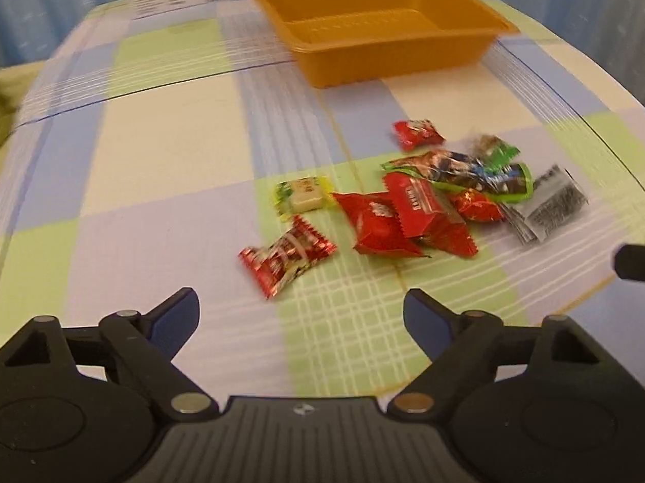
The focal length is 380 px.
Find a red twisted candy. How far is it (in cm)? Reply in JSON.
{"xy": [286, 257], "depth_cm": 22.8}
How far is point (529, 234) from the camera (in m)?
0.235
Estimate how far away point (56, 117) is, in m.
0.365
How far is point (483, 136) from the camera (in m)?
0.306
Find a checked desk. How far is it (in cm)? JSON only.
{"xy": [159, 144], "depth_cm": 32.5}
